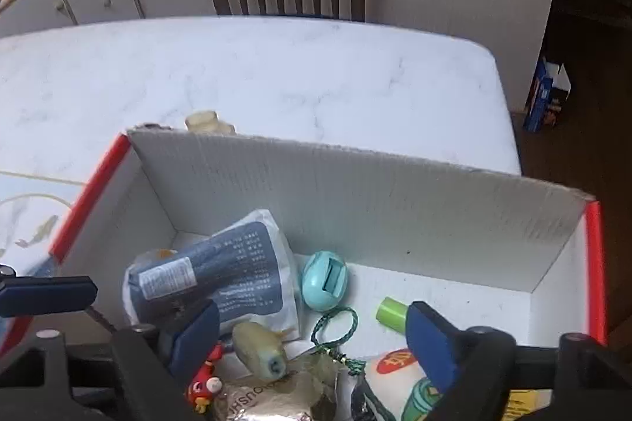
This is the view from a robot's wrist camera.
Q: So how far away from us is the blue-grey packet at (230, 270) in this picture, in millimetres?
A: roughly 253 mm
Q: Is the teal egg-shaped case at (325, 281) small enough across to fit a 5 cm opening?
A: yes
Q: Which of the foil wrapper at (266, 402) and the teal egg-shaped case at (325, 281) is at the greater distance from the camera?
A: the teal egg-shaped case
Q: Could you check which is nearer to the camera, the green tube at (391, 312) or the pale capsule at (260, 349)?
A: the pale capsule
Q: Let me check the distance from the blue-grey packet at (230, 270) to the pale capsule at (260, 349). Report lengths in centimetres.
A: roughly 5.2 cm
